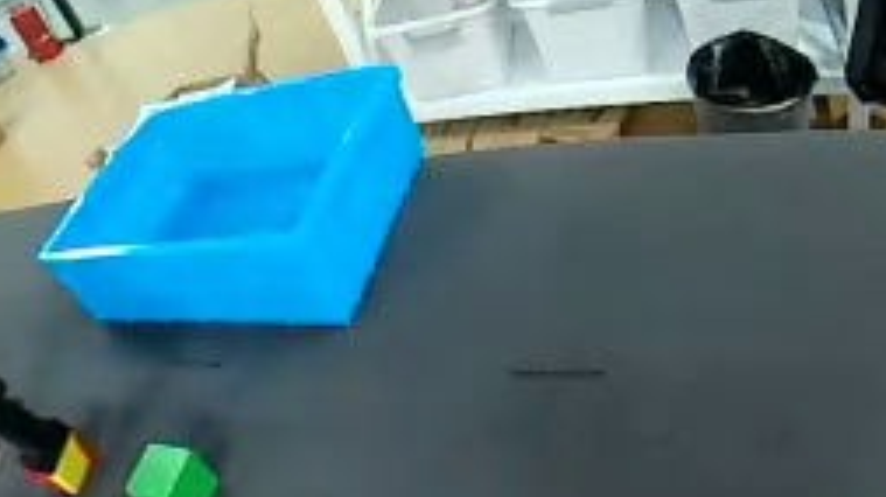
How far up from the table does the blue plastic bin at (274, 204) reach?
Approx. 7.0 centimeters

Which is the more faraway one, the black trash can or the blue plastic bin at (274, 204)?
The black trash can

